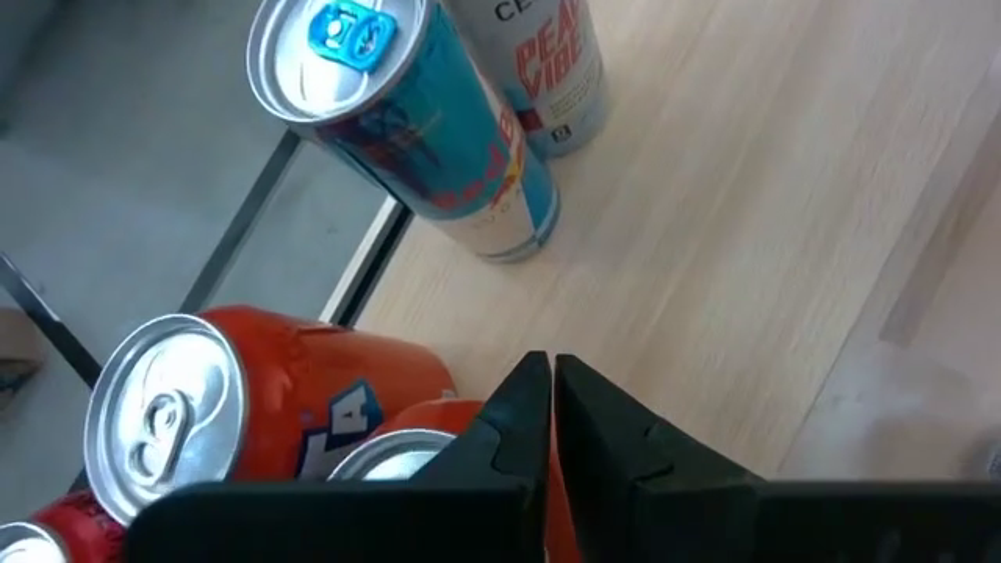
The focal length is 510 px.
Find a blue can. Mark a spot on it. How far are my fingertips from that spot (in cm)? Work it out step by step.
Where the fingertips would meet: at (552, 374), depth ≈ 11.0 cm
Blue can: at (410, 116), depth ≈ 12.3 cm
Forward = object depth − fingertip depth = 12.3 − 11.0 = 1.3 cm
Right of the fingertips ≈ -3.3 cm
Down from the fingertips ≈ -6.0 cm
Distance = √(forward² + right² + down²) = √(1.3² + (-3.3)² + (-6.0)²) = 7.0 cm
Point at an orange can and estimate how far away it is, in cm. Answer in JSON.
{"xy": [235, 415], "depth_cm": 12.2}
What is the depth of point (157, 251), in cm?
156.7
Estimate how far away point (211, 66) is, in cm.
166.7
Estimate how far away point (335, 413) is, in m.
0.14
